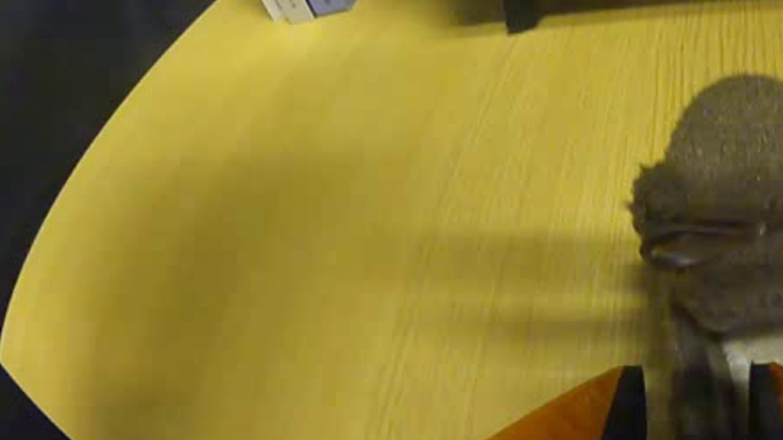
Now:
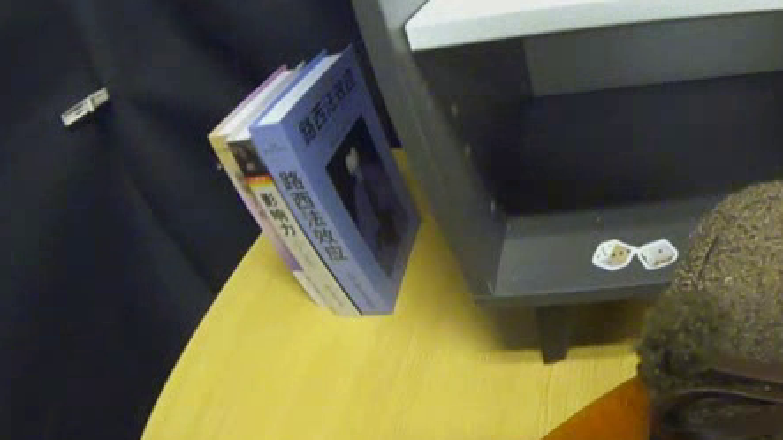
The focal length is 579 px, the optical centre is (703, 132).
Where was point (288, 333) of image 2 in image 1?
[233, 52]
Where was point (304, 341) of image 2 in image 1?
[246, 55]
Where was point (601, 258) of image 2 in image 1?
out of view
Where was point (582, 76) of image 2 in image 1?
out of view
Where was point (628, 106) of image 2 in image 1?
out of view
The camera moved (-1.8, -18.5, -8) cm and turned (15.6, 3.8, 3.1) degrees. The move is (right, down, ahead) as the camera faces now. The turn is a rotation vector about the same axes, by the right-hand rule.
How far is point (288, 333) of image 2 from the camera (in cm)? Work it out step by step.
Match in image 1: (233, 52)
Lens distortion: too large to triangulate
Estimated depth ~ 42.6 cm
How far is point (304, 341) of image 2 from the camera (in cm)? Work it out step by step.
Match in image 1: (246, 55)
Lens distortion: too large to triangulate
Estimated depth ~ 42.0 cm
